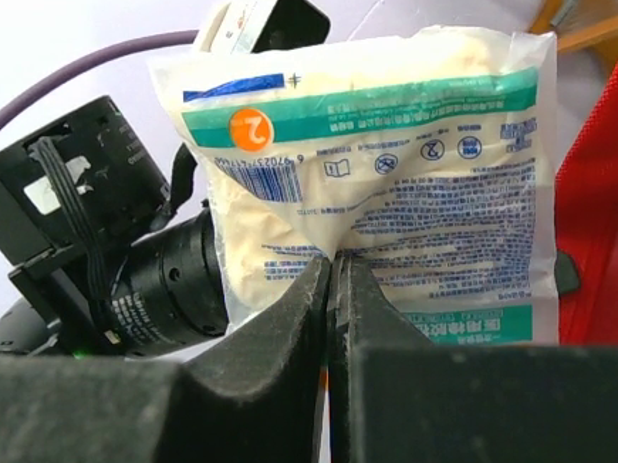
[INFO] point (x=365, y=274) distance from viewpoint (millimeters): 125
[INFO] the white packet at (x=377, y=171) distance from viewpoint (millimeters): 123
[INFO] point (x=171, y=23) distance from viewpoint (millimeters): 555
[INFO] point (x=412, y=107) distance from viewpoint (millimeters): 115
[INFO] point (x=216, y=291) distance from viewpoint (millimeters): 235
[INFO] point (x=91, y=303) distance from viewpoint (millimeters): 261
